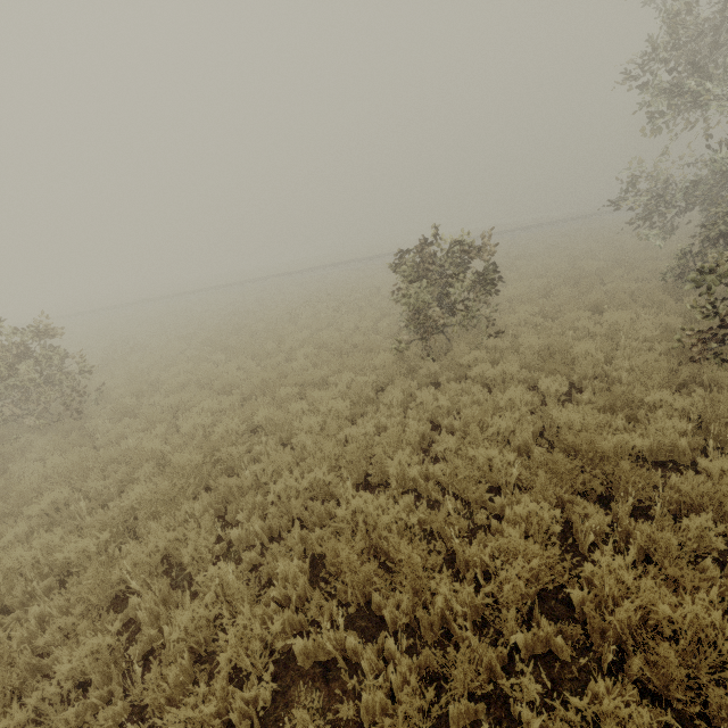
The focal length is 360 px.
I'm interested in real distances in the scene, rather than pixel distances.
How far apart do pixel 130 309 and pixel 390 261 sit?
22.8 metres

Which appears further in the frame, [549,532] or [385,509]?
[385,509]

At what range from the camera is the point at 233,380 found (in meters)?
9.98

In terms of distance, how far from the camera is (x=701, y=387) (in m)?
6.17

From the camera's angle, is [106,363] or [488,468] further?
[106,363]

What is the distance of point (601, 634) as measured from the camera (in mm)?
3148

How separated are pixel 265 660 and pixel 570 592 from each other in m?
2.93

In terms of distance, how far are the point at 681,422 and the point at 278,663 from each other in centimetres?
606

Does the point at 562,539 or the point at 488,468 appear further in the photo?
the point at 488,468

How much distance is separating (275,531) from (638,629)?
158 inches

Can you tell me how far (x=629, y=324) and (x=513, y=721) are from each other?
8401 millimetres

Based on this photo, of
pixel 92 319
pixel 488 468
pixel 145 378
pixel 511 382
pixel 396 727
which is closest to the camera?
pixel 396 727

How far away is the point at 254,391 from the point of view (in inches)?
362

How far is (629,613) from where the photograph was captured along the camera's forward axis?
304 centimetres

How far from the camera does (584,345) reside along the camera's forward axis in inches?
301

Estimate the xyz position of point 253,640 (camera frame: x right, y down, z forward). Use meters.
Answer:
(-1.08, 2.69, 3.54)

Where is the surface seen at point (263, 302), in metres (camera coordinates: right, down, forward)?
(-6.04, -3.72, 21.83)

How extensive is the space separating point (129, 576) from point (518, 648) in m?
4.42

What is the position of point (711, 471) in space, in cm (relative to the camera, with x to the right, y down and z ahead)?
(421, 130, 441)

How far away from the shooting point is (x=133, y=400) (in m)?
9.74

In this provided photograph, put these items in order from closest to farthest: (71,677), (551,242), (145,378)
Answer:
(71,677)
(145,378)
(551,242)

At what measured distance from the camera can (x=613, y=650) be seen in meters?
3.10

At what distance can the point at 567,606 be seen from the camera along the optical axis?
3.56m
